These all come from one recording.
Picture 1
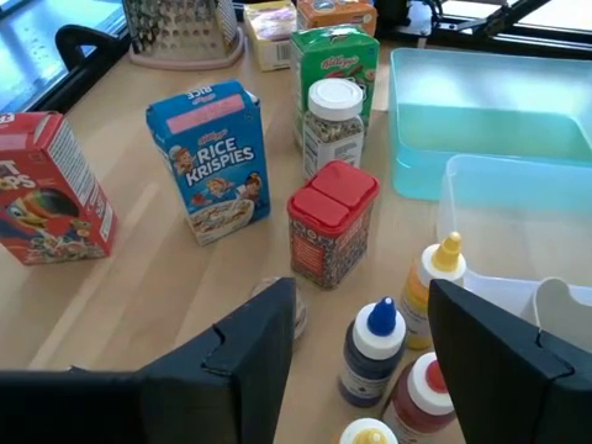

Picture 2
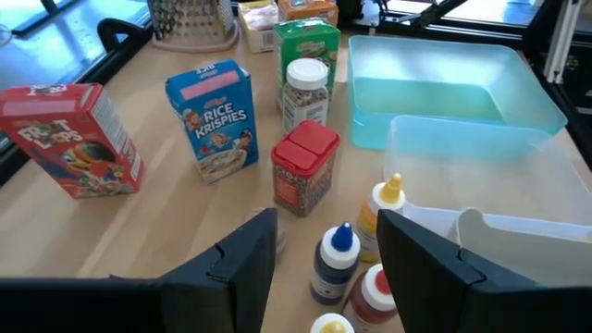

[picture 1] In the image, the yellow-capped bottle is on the right.
